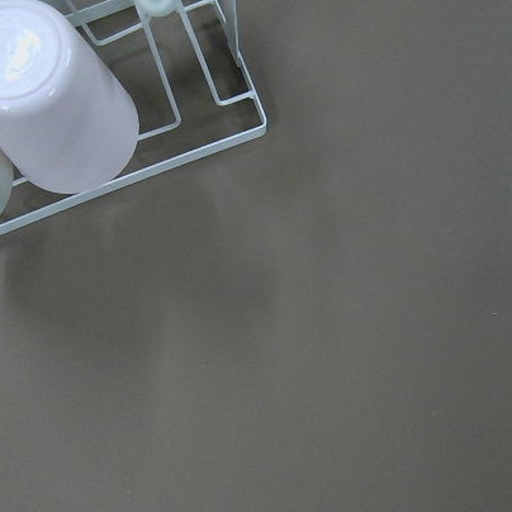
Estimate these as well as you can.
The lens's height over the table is 40.5 cm.
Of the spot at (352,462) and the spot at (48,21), the spot at (352,462) is lower.
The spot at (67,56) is 16.2 cm above the table.
